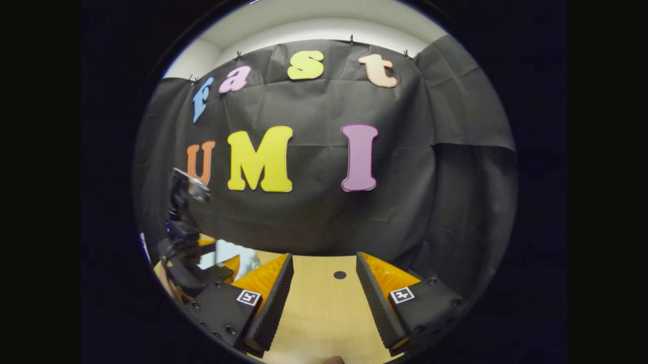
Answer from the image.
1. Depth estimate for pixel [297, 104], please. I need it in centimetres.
Roughly 66.3 centimetres.
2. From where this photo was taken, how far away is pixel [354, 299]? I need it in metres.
About 0.443 metres from the camera.
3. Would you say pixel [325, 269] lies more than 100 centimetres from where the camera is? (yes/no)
no
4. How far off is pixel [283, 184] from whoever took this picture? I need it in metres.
Maybe 0.678 metres.
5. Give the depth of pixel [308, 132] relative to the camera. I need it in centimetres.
65.6 centimetres.
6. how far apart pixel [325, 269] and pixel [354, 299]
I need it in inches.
About 8.9 inches.
